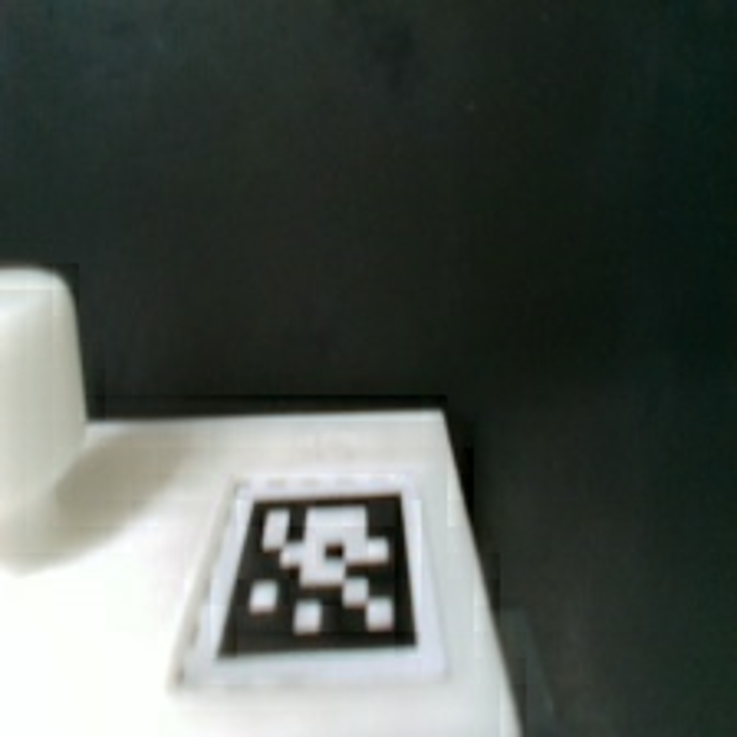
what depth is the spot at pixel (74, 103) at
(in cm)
8.5 centimetres or so.
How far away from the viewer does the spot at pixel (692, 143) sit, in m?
That's 0.085 metres.
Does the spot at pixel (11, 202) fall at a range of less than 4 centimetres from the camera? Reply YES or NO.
NO
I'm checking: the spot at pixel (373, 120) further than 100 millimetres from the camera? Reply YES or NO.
NO
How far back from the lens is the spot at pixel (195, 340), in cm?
Approximately 9.1 centimetres.
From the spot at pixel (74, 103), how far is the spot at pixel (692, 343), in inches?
~4.2 inches
